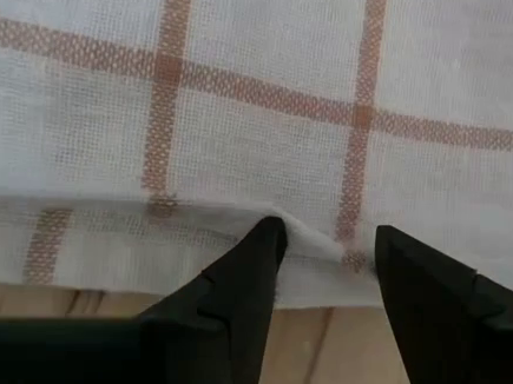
the cloth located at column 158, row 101 L/R of the fingertips: Left
Aim at the cloth image vertical direction: Up
